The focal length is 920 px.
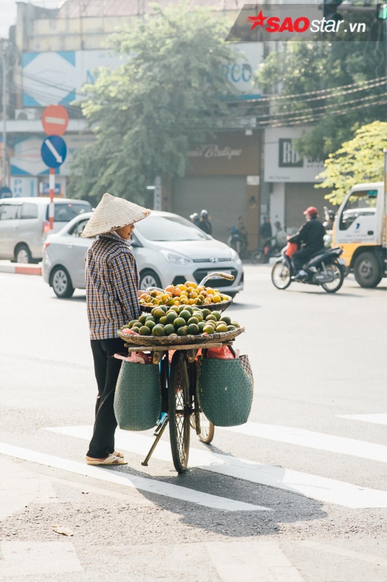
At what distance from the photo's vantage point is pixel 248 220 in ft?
131

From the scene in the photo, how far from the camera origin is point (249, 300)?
16.2 meters

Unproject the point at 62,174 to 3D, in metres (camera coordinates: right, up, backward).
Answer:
(-6.19, 5.50, -43.78)

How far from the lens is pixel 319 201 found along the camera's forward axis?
3853cm

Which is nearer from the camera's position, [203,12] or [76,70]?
[203,12]

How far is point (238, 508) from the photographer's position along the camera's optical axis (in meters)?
4.97

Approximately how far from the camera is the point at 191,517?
4.79 m

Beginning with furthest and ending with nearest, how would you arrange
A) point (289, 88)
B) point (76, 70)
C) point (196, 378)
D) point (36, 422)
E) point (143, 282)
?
point (76, 70) → point (289, 88) → point (143, 282) → point (36, 422) → point (196, 378)

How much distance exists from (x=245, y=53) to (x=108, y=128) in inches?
286

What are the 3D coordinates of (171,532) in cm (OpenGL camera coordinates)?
(-11, -118, -453)

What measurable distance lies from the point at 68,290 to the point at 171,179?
2475 cm

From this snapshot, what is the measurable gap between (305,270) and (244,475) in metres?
13.0

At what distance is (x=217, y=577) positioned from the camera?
3893 millimetres

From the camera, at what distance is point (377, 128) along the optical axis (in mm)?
27969

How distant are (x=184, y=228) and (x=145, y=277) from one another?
1482mm

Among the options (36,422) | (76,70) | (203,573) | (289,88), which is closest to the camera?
(203,573)

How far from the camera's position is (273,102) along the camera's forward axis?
127 feet

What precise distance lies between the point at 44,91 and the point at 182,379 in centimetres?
4118

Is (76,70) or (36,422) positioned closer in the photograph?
(36,422)

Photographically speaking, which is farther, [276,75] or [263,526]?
[276,75]

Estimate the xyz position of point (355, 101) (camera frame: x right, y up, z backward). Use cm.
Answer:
(612, 718, -3494)

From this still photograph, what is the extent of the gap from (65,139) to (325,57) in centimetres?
1357

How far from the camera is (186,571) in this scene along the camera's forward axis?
3.96 m
